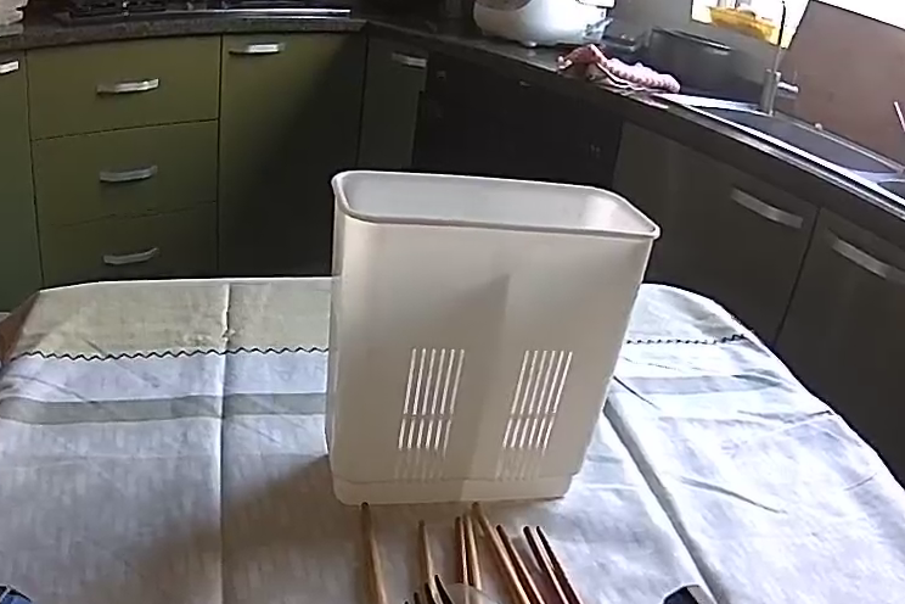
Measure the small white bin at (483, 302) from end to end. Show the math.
True size ≈ 16.3 cm
Opposite edges: (487, 500), (496, 180)
Size in the image = √((496 − 487)² + (500 − 180)²) = 320 px
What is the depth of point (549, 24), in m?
1.501
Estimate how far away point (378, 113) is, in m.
1.834
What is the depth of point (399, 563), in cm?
35.1
